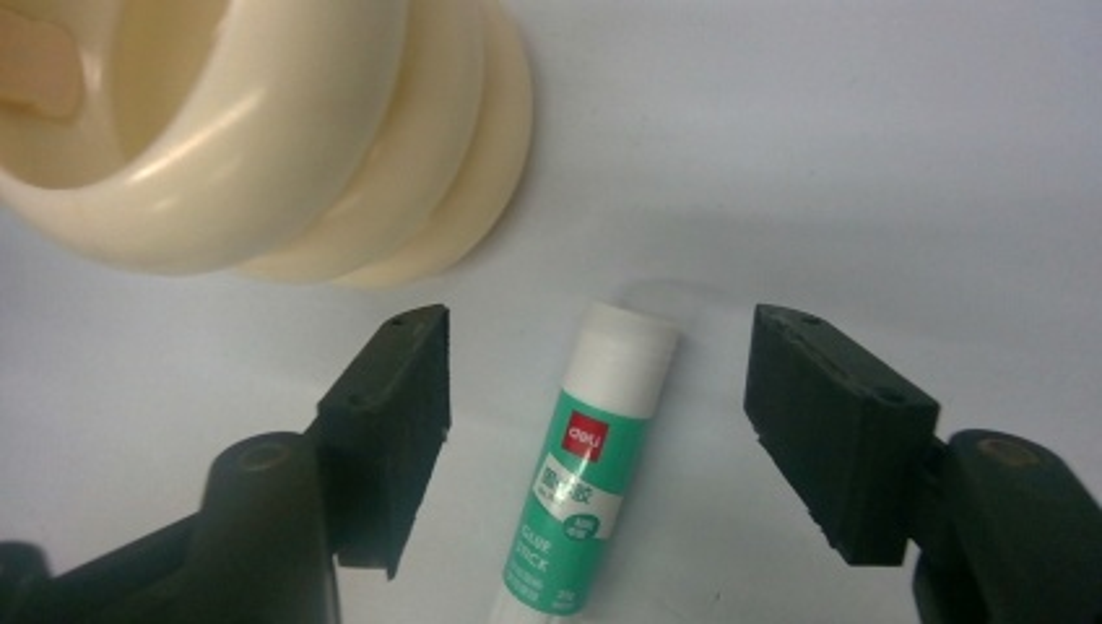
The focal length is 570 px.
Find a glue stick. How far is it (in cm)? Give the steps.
Position in the image: (625, 344)
Edge pixels: (540, 459), (624, 487)
Size in the image = sqrt((624 - 540)^2 + (487 - 459)^2) = 89 px
True size ≈ 2.3 cm
Distance from the camera = focal length * true size / size in the image = 570 * 2.3 / 89 = 14.7 cm
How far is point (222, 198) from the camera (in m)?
0.096
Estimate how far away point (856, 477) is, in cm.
7.1
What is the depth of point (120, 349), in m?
0.240
